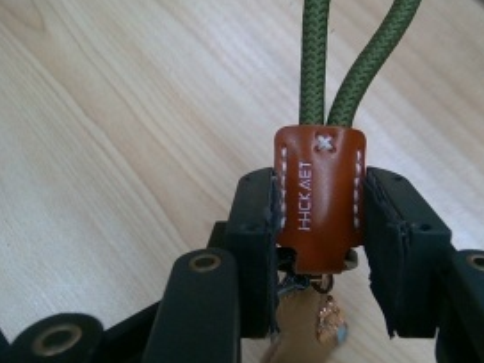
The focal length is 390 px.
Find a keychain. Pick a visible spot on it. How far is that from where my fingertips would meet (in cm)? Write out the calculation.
Where the fingertips would meet: at (318, 200), depth ≈ 11.2 cm
Keychain: at (317, 166), depth ≈ 9.6 cm
Ahead = object depth - fingertip depth = 9.6 - 11.2 = -1.6 cm
Right of the fingertips ≈ -0.1 cm
Down from the fingertips ≈ -0.9 cm
Distance = √(ahead² + right² + down²) = √((-1.6)² + (-0.1)² + (-0.9)²) = 1.8 cm
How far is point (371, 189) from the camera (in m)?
0.095
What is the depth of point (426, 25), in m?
0.195
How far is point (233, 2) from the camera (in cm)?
20.2
